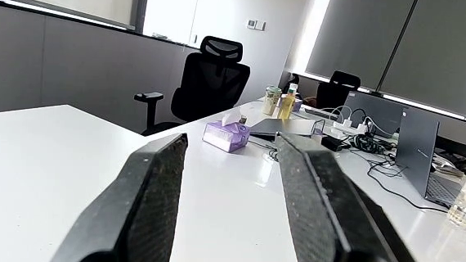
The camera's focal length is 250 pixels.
### Could a parallel gripper set to 14 cm close around the purple tissue box at [230, 137]?
yes

### How long is the purple tissue box at [230, 137] at its longest point? Report lengths in cm.
approximately 13.6 cm

